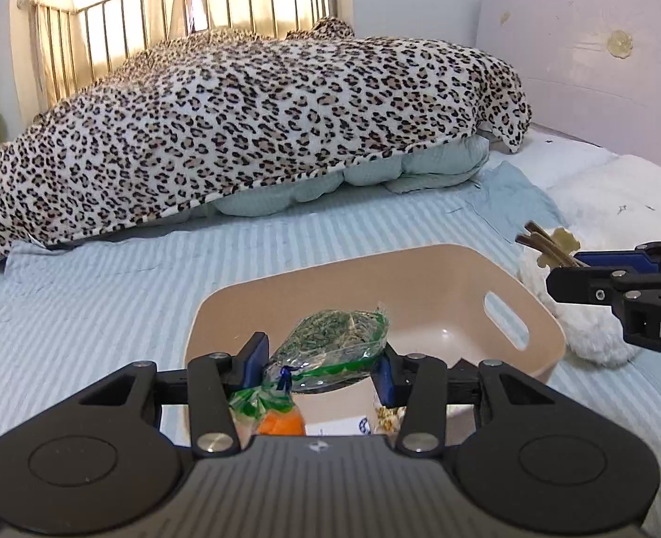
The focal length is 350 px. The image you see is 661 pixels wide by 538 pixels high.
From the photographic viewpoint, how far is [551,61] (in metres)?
0.835

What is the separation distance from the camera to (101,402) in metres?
0.073

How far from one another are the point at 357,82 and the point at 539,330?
577mm

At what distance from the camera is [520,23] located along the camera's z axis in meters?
0.906

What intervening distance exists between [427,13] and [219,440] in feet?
5.015

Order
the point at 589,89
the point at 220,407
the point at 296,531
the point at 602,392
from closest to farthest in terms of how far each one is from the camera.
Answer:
the point at 296,531 → the point at 220,407 → the point at 602,392 → the point at 589,89

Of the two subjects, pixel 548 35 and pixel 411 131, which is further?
pixel 548 35

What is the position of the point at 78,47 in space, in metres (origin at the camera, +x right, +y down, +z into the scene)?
(-1.388, -1.213, 1.255)

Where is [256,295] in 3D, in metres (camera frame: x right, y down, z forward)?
(-0.074, 0.027, 0.345)

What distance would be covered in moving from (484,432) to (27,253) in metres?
0.916

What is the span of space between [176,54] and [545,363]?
1494 mm

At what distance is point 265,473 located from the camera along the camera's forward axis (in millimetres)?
53

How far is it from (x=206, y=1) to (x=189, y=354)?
1948mm

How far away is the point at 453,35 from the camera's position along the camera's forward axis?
1157mm

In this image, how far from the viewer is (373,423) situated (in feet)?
1.030

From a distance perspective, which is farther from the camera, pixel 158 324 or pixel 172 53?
pixel 172 53

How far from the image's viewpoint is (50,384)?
1.086 feet

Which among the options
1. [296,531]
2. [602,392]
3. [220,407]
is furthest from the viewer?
[602,392]

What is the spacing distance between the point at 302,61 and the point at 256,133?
0.632ft

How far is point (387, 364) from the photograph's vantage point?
0.109 meters

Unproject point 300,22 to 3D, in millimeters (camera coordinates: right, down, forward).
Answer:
(-154, -1336, 1555)

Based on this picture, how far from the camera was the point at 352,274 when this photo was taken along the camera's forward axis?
1.188 feet

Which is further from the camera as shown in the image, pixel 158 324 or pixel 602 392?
pixel 158 324
